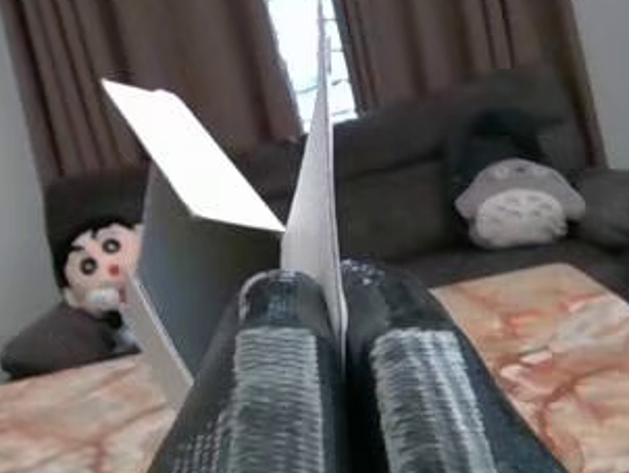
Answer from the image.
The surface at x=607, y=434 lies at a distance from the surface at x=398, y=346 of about 57.8cm.
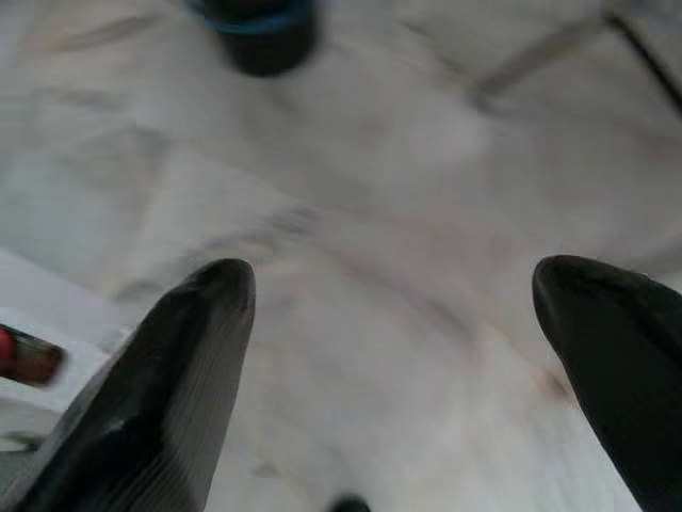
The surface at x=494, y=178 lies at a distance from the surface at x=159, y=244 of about 65.9cm.
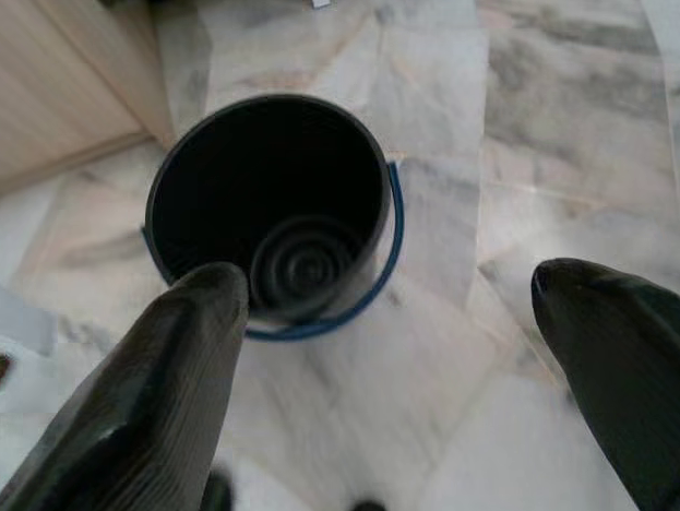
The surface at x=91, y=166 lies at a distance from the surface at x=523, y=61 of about 92.0cm.
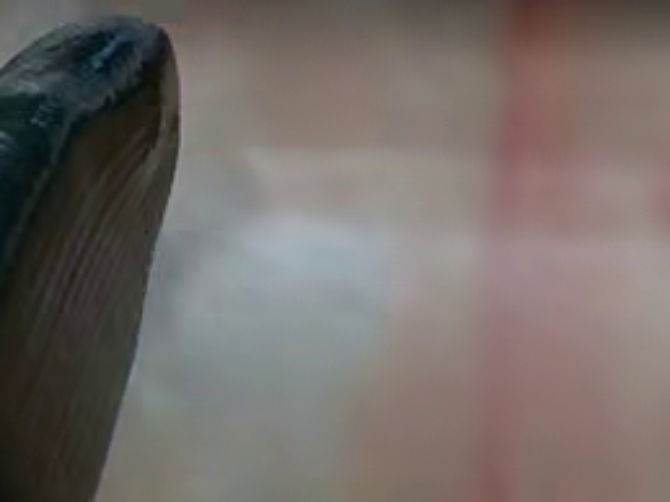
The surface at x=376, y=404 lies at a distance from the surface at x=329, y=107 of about 5.6cm.
